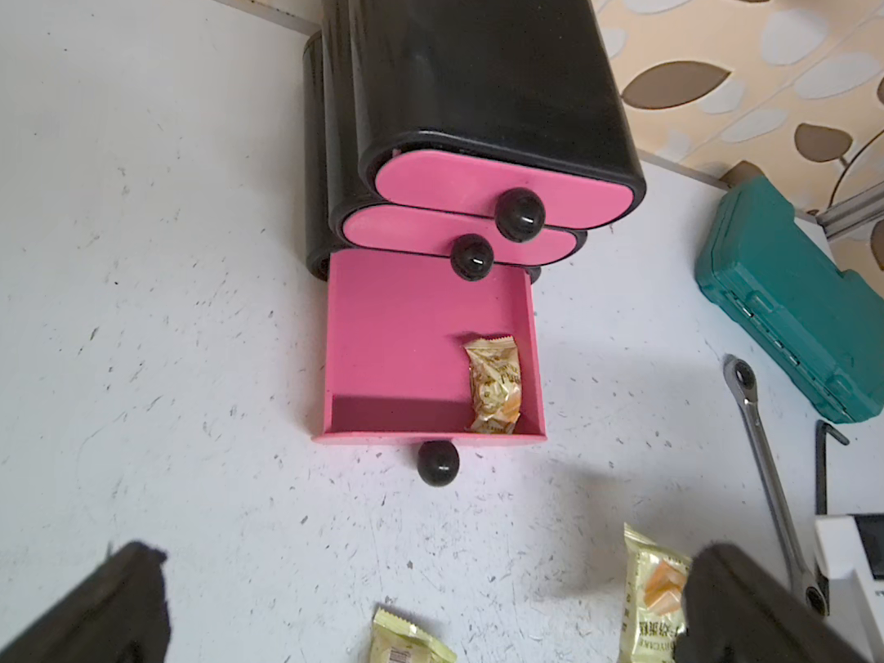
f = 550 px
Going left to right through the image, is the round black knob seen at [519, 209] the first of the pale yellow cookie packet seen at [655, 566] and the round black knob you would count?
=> yes
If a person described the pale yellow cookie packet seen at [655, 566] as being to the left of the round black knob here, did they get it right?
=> no
